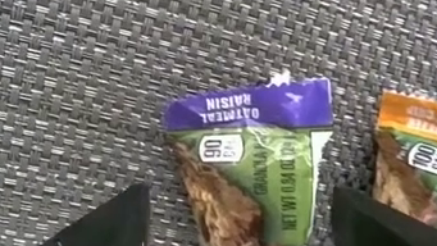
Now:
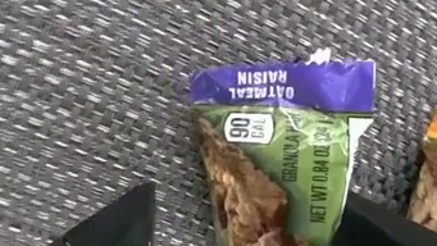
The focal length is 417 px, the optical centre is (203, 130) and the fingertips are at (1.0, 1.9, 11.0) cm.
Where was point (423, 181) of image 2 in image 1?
[380, 169]
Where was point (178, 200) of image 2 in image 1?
[157, 228]
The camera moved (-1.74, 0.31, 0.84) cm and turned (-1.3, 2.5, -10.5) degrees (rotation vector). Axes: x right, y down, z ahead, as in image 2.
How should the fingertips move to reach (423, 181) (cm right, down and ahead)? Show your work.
Match in image 1: (380, 169)
Lens distortion: small
Without the rotation = (380, 169) rotated by (1.3, -2.5, 10.5) degrees = (350, 188)
Shift in x = 350 − 423 = -73 px
Pixels from centre = 350 − 203 = 147 px
Depth = (focal length × move right − pixels from centre × move ahead) ÷ shift = (417 × (-1.74) − 147 × 0.84) ÷ (-73) = (-725.58 − 123.48) ÷ (-73) = -849.06 ÷ (-73) = 11.6 cm
Right of the camera = (x − centre x) × depth ÷ focal length = (423 − 203) × 11.6 ÷ 417 = 6.1 cm
Down from the camera = (y − centre y) × depth ÷ focal length = (181 − 130) × 11.6 ÷ 417 = 1.4 cm
From the fingertips = (right, down, depth) − fingertips = (6.1, 1.4, 11.6) − (1.0, 1.9, 11.0) = (5.1, -0.5, 0.6) cm
If I closed now, would that point be between the fingertips? no
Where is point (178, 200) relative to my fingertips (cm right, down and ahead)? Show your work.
Match in image 1: (157, 228)
Lens distortion: small
Without the rotation = (157, 228) rotated by (1.3, -2.5, 10.5) degrees = (123, 207)
Shift in x = 123 − 178 = -55 px
Pixels from centre = 123 − 203 = -80 px
Depth = (focal length × move right − pixels from centre × move ahead) ÷ shift = (417 × (-1.74) − (-80) × 0.84) ÷ (-55) = (-725.58 − (-67.2)) ÷ (-55) = -658.38 ÷ (-55) = 12.0 cm
Right of the camera = (x − centre x) × depth ÷ focal length = (178 − 203) × 12.0 ÷ 417 = -0.7 cm
Down from the camera = (y − centre y) × depth ÷ focal length = (200 − 130) × 12.0 ÷ 417 = 2.0 cm
From the fingertips = (right, down, depth) − fingertips = (-0.7, 2.0, 12.0) − (1.0, 1.9, 11.0) = (-1.7, 0.1, 1.0) cm
If I closed now, would that point be between the fingertips? maybe
